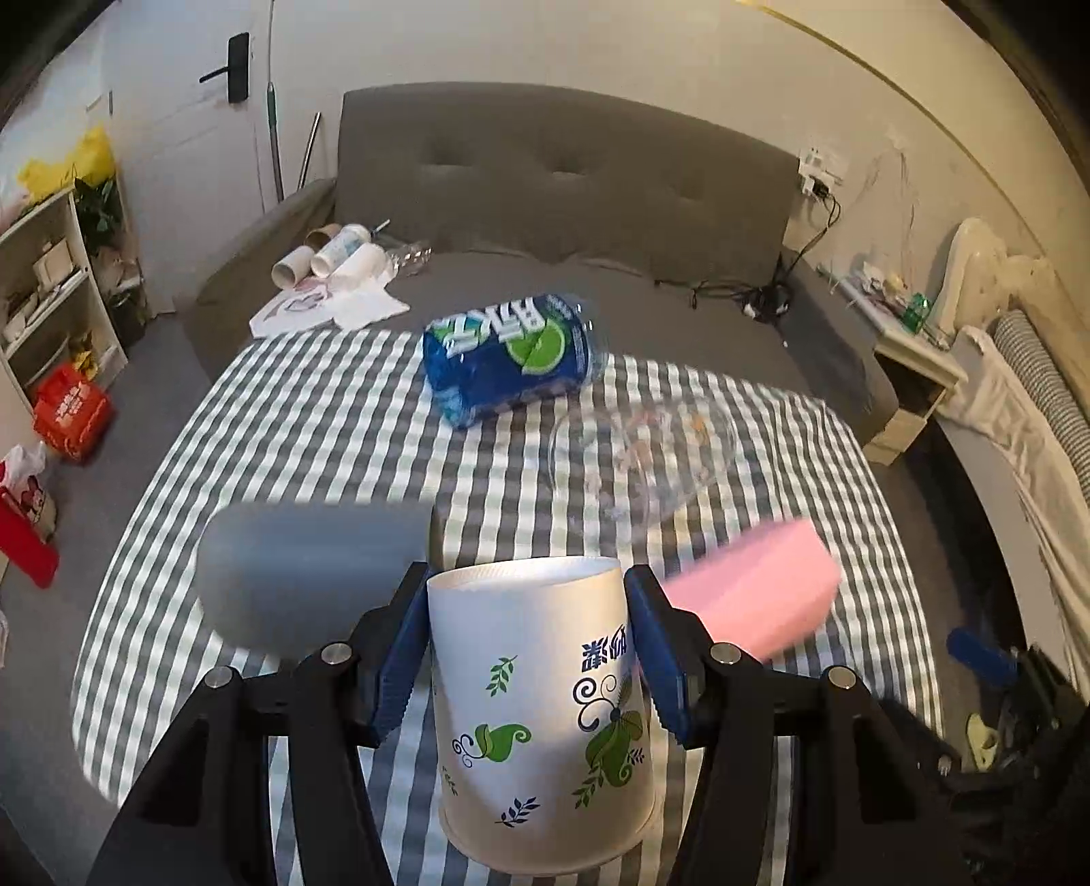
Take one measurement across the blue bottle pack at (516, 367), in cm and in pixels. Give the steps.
True size ~ 6.2 cm
Endpoints: (495, 305), (528, 401)
Apparent size = sqrt((528 - 495)**2 + (401 - 305)**2) = 102 px
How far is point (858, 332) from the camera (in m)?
0.66
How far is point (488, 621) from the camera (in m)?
0.08
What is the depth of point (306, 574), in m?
0.13
